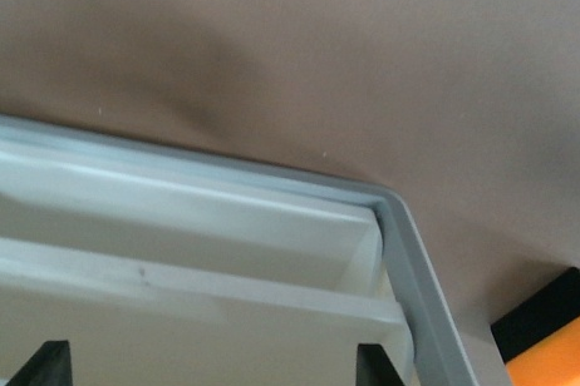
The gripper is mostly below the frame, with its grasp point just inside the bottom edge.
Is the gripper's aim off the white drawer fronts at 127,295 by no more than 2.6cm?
no

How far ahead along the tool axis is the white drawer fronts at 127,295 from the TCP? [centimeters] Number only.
4.6

